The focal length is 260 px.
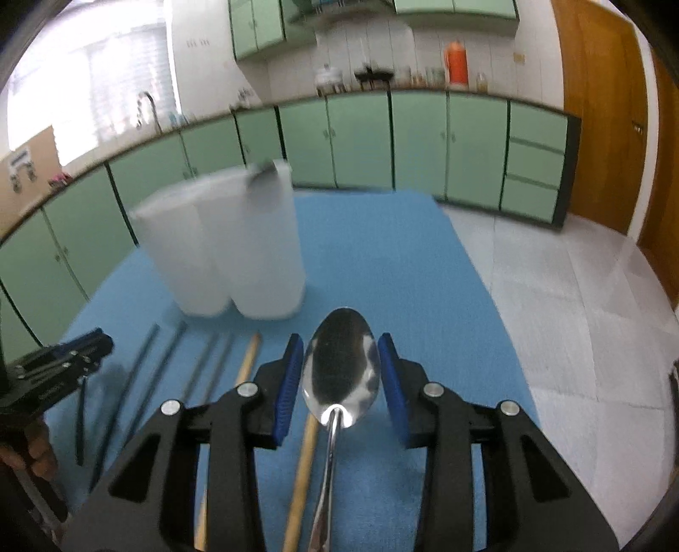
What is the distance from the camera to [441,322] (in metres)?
0.203

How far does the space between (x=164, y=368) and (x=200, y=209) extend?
0.145 meters

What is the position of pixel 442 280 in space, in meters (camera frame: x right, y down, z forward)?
(0.099, 0.001, 0.243)

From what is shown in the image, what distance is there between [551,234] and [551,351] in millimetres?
947

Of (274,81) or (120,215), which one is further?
(274,81)

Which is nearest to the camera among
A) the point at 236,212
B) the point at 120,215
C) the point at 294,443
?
the point at 294,443

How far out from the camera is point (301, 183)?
6.680 feet

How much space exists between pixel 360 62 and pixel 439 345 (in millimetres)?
2296

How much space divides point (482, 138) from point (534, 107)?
396mm

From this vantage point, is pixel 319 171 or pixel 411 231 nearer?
pixel 411 231

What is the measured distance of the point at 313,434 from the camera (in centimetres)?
14.1

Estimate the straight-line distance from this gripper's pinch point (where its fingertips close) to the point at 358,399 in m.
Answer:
0.032

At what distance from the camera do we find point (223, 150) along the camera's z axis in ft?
4.675

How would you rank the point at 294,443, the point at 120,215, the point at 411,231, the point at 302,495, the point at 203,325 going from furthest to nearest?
the point at 120,215, the point at 411,231, the point at 203,325, the point at 294,443, the point at 302,495

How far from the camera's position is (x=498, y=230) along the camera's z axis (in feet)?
4.165

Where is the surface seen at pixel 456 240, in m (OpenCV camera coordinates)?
(0.143, -0.047, 0.299)

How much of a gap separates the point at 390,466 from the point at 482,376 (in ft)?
0.295

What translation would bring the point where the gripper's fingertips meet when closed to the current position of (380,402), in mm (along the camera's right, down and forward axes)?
(24, 44, 27)

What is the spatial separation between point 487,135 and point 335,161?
1064mm

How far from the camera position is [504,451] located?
4.9 centimetres

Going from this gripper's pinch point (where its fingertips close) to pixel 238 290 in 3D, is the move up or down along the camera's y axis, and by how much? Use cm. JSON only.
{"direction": "up", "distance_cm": 2.7}

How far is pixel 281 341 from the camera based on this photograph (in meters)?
0.204

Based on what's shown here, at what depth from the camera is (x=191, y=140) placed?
3.907 feet

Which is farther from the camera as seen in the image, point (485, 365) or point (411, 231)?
point (411, 231)

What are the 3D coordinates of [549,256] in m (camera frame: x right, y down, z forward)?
(1.089, -0.117, 1.045)

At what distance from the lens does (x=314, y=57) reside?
1701 millimetres

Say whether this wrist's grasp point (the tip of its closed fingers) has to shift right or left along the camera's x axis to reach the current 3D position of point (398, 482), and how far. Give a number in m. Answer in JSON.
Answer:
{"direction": "right", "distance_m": 0.031}
